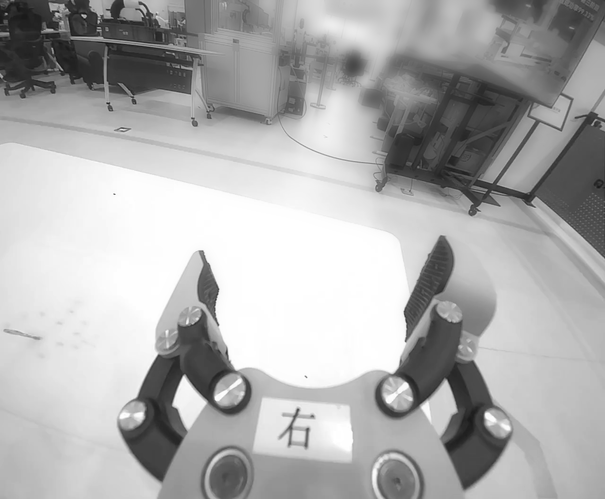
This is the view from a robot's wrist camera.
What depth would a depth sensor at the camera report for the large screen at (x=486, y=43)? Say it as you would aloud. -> One hundred thirty centimetres.
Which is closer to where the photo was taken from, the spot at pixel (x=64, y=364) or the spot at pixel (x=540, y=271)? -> The spot at pixel (x=64, y=364).
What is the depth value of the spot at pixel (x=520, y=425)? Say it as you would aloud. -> Seventy-nine centimetres.
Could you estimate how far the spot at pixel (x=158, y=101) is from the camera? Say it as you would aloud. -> Three hundred eleven centimetres.
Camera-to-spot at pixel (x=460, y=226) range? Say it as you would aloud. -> One hundred seventy-six centimetres.
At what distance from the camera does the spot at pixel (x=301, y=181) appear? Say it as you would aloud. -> One hundred ninety-nine centimetres.
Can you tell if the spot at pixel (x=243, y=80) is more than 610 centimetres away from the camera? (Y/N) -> N.
